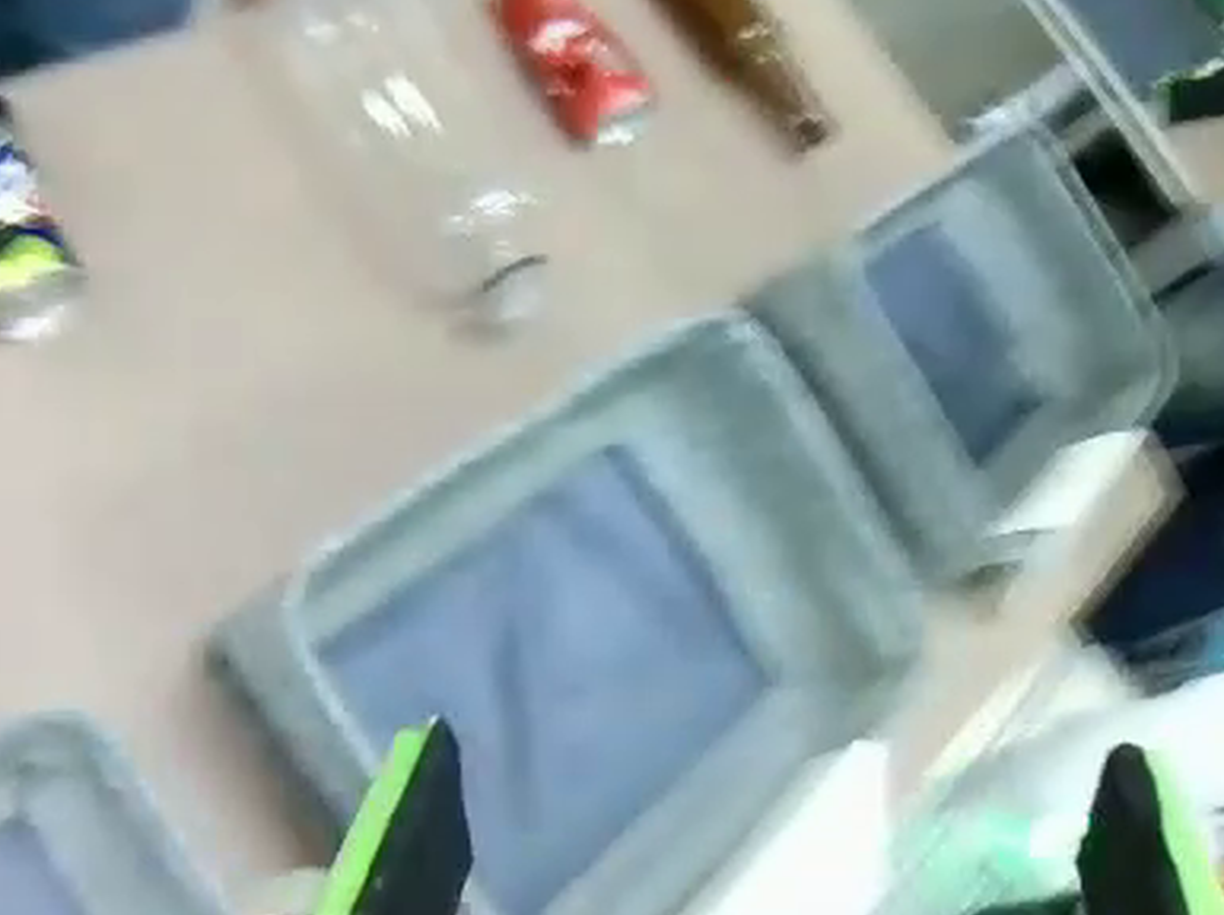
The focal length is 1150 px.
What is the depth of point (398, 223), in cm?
60.8
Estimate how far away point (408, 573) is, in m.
0.522
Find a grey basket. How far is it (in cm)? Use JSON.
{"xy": [653, 598], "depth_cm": 60.1}
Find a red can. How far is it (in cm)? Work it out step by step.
Location: (596, 90)
Opposite edges: (532, 75), (605, 29)
Apparent size = sqrt((605 - 532)^2 + (75 - 29)^2) = 86 px
Real size ≈ 5.4 cm
Distance = focal length * real size / apparent size = 1150 * 5.4 / 86 = 72.2 cm
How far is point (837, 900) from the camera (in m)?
0.536
